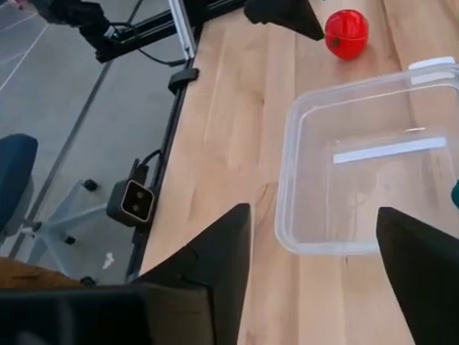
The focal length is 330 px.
Horizontally, the gripper falls on this side of the red tomato at (347, 26) in the photo: left
The vertical direction in the image that takes the gripper toward the red tomato at (347, 26) is up.
